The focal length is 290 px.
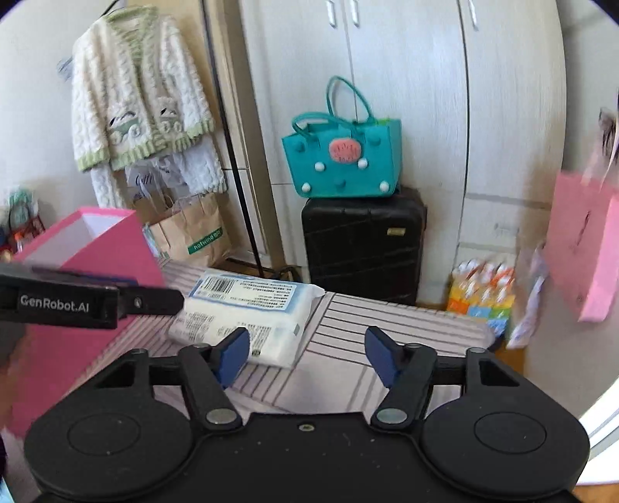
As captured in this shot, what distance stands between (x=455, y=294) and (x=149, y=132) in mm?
1183

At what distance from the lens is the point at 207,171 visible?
1.140 m

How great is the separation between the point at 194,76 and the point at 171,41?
18.8cm

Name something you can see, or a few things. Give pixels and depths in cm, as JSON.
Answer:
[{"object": "wardrobe", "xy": [406, 97], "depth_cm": 68.7}, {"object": "shopping bag", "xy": [194, 232], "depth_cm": 110.0}, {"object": "cardigan", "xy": [135, 101], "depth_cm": 73.7}]

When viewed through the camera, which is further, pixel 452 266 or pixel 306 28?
pixel 452 266

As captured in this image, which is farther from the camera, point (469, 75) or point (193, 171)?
point (193, 171)

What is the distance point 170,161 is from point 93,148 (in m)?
0.530

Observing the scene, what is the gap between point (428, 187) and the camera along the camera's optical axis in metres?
0.822

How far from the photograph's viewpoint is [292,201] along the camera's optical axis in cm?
103.7

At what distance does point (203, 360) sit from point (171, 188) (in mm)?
1564

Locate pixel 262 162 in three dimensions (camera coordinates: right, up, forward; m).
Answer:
(-0.191, 0.463, 1.198)

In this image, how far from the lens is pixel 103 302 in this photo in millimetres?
109

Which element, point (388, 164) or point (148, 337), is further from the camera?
point (388, 164)

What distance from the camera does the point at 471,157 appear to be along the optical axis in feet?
2.333

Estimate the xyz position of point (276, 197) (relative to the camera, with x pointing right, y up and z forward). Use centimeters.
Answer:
(-11.2, 26.4, 105.4)

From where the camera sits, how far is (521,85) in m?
0.512

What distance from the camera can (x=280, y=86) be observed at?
2.609 ft

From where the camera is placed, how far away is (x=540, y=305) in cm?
69.6
